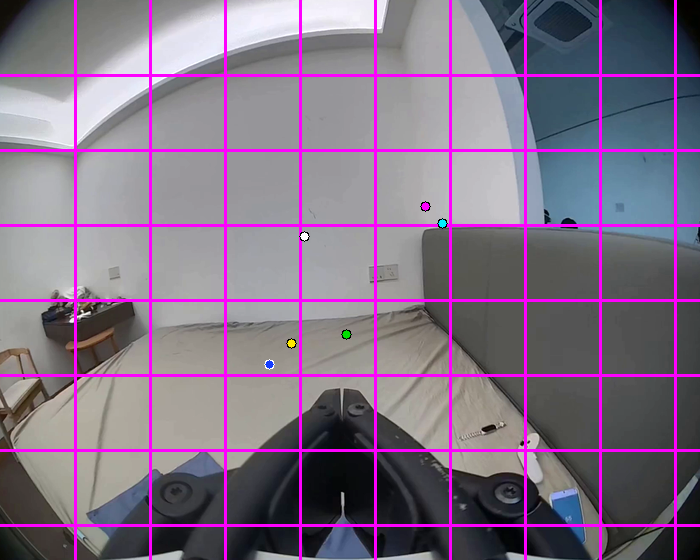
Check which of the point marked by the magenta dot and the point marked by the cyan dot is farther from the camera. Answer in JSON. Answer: {"answer": "point marked by the magenta dot"}
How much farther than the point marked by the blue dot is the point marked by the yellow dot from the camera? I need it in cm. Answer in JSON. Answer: {"answer_cm": 20}
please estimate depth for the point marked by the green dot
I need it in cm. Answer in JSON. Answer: {"answer_cm": 122}
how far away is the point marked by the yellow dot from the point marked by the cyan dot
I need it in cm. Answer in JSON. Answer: {"answer_cm": 99}
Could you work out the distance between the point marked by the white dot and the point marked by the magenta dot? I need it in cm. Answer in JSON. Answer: {"answer_cm": 75}
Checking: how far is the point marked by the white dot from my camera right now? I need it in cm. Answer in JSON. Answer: {"answer_cm": 140}
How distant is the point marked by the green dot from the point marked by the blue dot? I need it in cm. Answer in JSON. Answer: {"answer_cm": 43}
